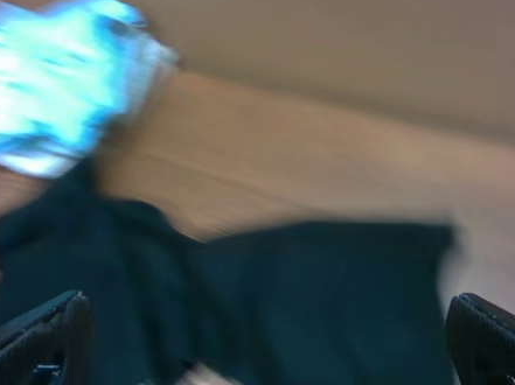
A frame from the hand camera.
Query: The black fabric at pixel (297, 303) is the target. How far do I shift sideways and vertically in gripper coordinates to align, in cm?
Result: Right by 2.6 centimetres, down by 20.1 centimetres.
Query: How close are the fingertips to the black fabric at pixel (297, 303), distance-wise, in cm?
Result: About 29.5 centimetres.
